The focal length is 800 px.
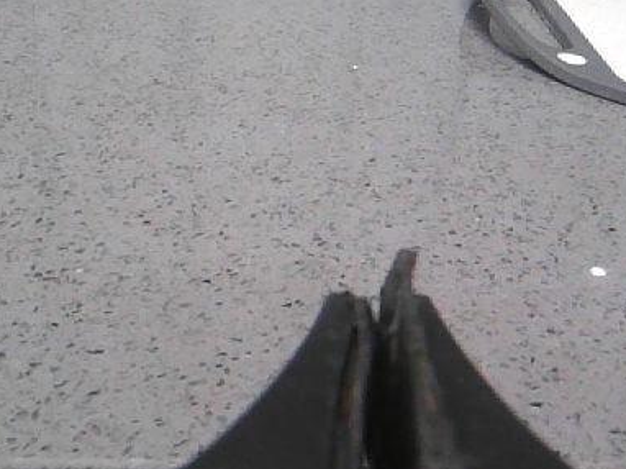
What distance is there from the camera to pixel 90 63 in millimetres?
379

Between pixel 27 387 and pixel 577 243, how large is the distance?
17.5 cm

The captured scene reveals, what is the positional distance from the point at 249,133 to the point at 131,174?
0.05 metres

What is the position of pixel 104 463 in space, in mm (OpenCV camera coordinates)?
(-46, 50, 189)

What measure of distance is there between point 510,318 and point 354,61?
0.20m

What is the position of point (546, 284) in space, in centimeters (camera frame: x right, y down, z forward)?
(7.4, 1.6, 25.1)

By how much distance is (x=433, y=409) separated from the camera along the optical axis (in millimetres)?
87

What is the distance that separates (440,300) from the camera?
0.793ft

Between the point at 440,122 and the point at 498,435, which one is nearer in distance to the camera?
the point at 498,435

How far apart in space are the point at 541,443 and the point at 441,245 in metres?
0.19

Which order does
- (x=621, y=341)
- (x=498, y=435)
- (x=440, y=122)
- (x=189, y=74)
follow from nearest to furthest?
(x=498, y=435) → (x=621, y=341) → (x=440, y=122) → (x=189, y=74)

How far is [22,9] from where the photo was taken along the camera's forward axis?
435 mm

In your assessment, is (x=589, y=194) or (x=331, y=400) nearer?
(x=331, y=400)

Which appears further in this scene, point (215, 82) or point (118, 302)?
point (215, 82)

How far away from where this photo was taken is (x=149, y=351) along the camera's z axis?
0.22 m

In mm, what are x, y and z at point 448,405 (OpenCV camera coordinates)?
(15, 18, 87)

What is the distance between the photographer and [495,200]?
29.2 centimetres

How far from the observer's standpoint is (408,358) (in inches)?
4.02

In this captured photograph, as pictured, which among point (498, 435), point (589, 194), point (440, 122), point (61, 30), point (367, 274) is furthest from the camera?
point (61, 30)

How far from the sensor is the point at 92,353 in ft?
0.71

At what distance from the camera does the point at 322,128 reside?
0.34 m

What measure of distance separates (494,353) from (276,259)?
0.242ft

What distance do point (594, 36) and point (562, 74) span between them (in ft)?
0.21
